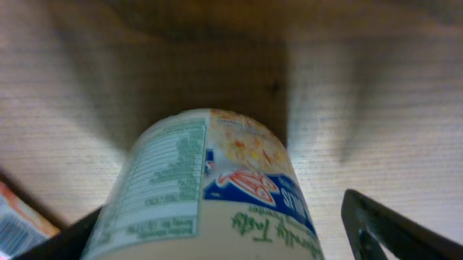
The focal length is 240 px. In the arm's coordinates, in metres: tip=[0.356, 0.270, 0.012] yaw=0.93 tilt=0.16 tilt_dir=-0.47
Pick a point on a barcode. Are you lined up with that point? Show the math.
Barcode: at (19, 237)
Spot straight below the gripper: (228, 180)
Offset right in the picture ≈ -0.095 m
Offset up in the picture ≈ -0.018 m
Picture right, in the arm's axes = (cos(yaw), sin(yaw)) = (cos(0.93), sin(0.93)) = (0.598, 0.802)
Picture up, in the arm's axes = (-sin(yaw), cos(yaw)) = (-0.802, 0.598)
Move = offset right × picture right + offset up × picture up = -0.095 × (0.598, 0.802) + (-0.018) × (-0.802, 0.598) = (-0.042, -0.087) m
New position = tip + move = (0.356, 0.270) + (-0.042, -0.087) = (0.314, 0.183) m
Length of the move = √((-0.042)² + (-0.087)²) = 0.097 m
Lined up (within 0.02 m)? 0.097 ≥ 0.02, so no
